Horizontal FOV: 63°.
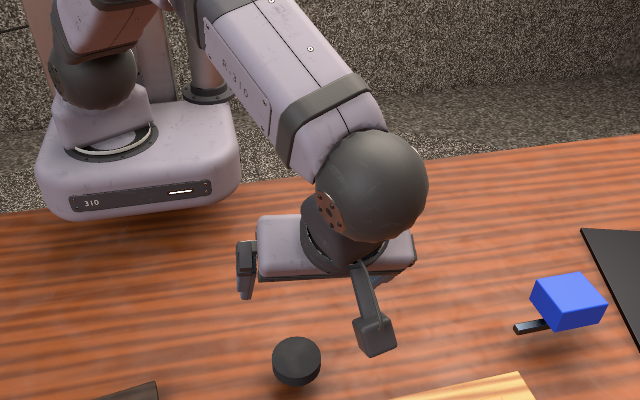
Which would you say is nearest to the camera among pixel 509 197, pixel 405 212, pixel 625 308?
pixel 405 212

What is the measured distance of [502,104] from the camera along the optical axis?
3030mm

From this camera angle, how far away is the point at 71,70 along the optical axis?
0.637 metres

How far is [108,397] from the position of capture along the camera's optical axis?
1.860 ft

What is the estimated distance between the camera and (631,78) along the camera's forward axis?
3348 millimetres

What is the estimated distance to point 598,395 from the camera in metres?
0.599

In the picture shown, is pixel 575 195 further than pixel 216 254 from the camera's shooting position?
Yes

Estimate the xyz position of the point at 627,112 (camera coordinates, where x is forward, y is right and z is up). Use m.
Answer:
(2.971, 1.762, 0.501)

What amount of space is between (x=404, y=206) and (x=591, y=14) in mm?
3397

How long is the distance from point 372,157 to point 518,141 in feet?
8.578

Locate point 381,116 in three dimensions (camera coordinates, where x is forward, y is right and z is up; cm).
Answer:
(32.8, 3.9, 5.3)

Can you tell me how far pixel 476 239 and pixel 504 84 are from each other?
107.00 inches

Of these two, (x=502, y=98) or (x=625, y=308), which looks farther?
(x=502, y=98)

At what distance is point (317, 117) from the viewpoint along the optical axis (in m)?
0.310

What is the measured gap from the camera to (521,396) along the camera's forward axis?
54.8 centimetres

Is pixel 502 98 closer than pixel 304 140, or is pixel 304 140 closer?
pixel 304 140

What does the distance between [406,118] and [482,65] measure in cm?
66.6

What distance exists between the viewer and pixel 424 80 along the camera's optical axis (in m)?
3.097

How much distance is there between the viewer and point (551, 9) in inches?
118.69

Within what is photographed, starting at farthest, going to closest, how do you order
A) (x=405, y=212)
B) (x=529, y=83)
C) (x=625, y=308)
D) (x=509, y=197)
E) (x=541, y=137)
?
(x=529, y=83)
(x=541, y=137)
(x=509, y=197)
(x=625, y=308)
(x=405, y=212)

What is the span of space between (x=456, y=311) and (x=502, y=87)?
9.255 feet

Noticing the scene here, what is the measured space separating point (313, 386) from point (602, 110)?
298.1 centimetres

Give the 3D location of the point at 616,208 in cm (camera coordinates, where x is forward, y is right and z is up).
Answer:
(88.1, 50.4, -1.4)
